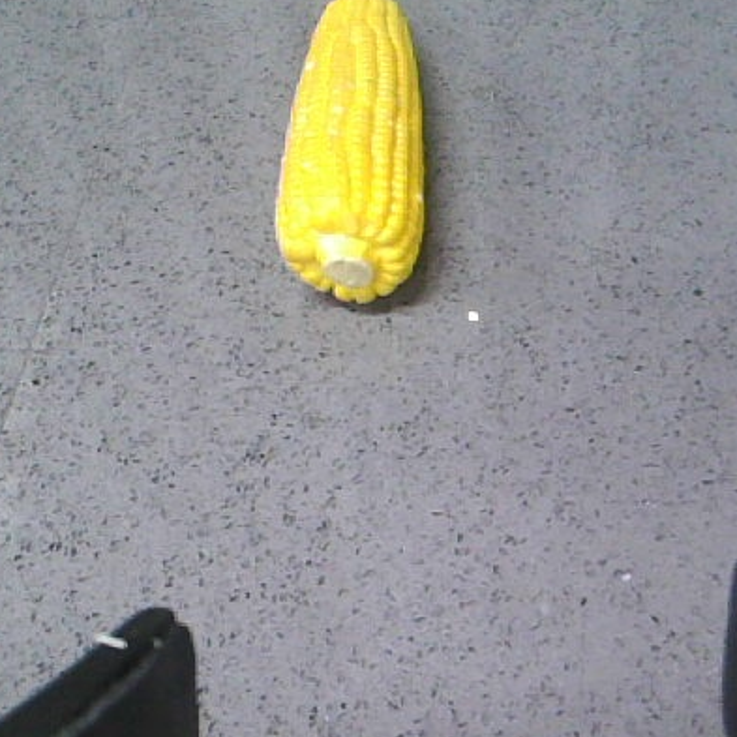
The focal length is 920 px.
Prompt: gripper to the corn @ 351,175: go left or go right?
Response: Going by the photo, left.

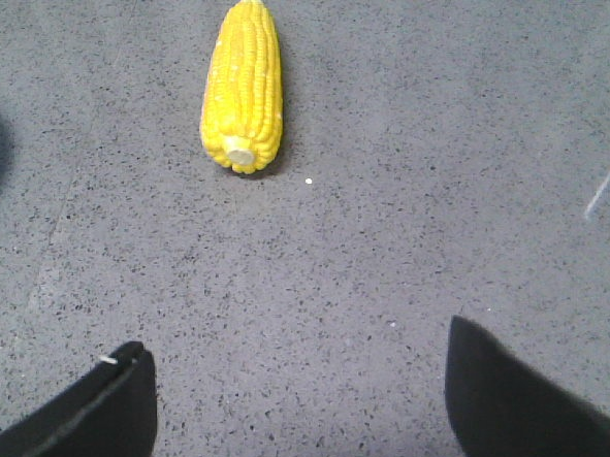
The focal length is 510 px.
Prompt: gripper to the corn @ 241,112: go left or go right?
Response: Going by the photo, left.

